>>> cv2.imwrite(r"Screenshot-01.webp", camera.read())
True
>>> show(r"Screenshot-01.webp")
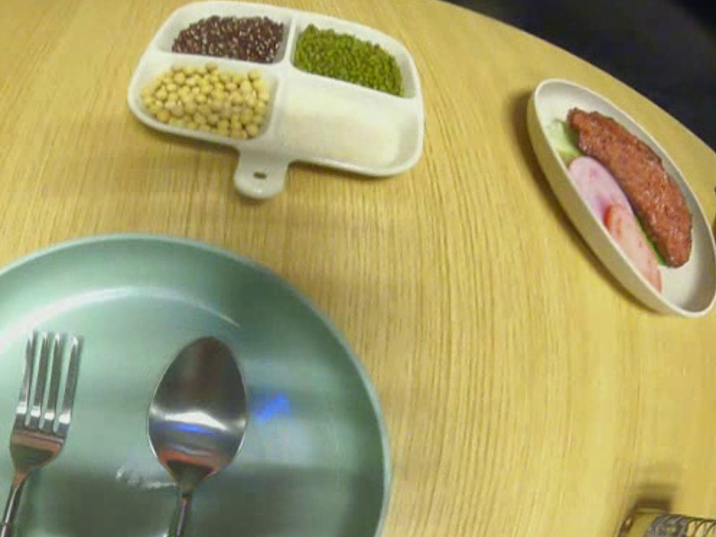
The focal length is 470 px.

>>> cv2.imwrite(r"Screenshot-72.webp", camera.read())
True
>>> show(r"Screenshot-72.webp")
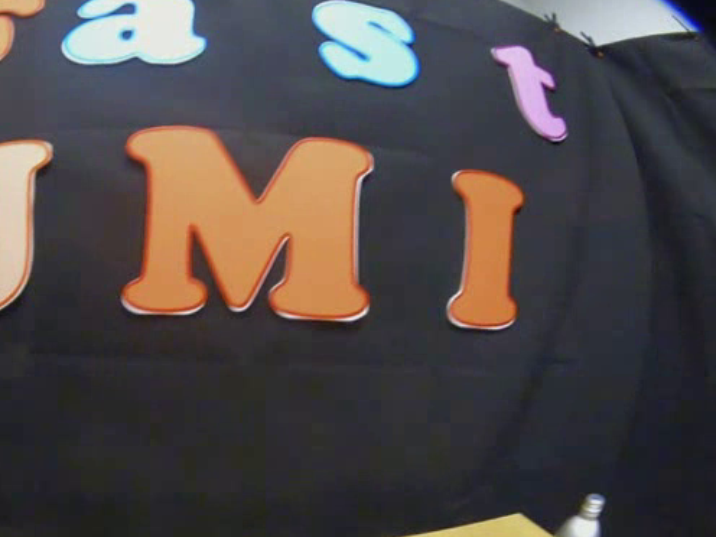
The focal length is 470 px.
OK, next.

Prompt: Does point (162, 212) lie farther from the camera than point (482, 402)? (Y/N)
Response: N

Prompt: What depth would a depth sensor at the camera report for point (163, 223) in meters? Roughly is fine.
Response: About 0.64 meters

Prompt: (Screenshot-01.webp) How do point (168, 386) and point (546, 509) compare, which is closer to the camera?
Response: Point (168, 386)

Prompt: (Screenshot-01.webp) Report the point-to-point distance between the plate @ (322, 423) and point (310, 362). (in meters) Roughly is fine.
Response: About 0.03 meters

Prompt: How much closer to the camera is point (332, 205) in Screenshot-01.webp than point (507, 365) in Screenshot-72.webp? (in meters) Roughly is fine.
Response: 0.62 meters

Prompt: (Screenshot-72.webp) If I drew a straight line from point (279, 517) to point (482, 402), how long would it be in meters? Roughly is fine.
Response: About 0.45 meters

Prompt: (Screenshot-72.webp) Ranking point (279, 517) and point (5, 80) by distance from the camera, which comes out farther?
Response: Point (279, 517)

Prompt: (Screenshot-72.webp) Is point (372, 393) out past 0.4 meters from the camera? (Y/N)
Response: Y

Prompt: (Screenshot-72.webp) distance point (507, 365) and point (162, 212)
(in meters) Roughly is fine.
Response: About 0.67 meters

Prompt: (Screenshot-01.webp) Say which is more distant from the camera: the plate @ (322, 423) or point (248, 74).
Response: Point (248, 74)

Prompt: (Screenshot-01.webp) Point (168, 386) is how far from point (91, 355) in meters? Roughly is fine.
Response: About 0.04 meters

